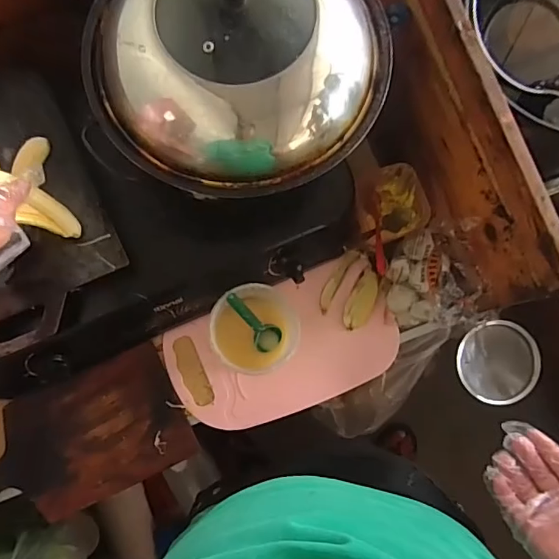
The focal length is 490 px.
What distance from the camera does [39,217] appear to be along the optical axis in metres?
0.523

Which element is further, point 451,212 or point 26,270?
point 451,212

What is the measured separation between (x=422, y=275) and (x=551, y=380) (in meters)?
0.828

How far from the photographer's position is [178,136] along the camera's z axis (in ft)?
1.826

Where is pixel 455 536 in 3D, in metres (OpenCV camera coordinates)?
(0.146, 0.215, 0.393)

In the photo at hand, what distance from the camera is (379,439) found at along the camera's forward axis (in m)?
1.415

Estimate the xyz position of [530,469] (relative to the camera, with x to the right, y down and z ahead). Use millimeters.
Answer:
(247, 190, 478)

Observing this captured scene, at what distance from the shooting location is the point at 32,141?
1.868ft

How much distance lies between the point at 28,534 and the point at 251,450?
762 millimetres

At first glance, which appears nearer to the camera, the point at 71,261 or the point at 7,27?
the point at 71,261

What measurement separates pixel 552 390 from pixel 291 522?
1.159 m

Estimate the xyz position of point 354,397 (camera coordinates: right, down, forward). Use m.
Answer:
(0.137, 0.220, 0.887)

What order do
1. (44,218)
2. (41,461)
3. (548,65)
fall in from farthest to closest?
(548,65), (41,461), (44,218)

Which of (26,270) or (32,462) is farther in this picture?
(32,462)

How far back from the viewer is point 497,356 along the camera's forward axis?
68.7cm

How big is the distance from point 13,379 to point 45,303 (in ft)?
0.531

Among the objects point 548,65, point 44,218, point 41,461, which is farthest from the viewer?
point 548,65

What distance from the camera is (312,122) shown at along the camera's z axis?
22.01 inches

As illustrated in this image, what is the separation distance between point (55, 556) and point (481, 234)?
0.790 metres

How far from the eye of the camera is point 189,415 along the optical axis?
678 millimetres

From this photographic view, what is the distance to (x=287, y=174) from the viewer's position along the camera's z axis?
1.709 ft

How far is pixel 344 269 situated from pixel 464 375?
0.732 feet

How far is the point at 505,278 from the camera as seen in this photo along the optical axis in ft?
1.970
